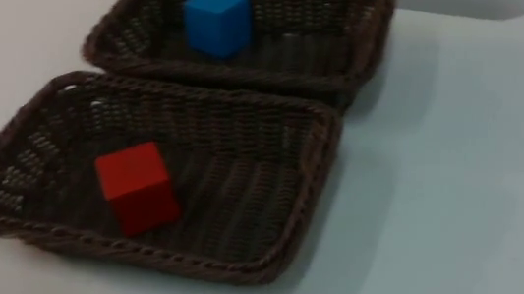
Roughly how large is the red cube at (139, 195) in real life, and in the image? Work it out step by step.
Real span ≈ 6.8 cm
Edges: (123, 150), (152, 228)
Span in pixels = sqrt((152 - 123)^2 + (228 - 150)^2) = 83 px
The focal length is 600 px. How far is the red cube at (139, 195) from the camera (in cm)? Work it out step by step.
Distance from the camera = focal length * real span / span in pixels = 600 * 6.8 / 83 = 49.2 cm
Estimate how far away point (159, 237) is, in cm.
49.9
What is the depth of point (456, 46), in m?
0.67
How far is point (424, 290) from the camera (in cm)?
46.3
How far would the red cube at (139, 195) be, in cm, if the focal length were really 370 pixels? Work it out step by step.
Distance from the camera = focal length * real span / span in pixels = 370 * 6.8 / 83 = 30.3 cm
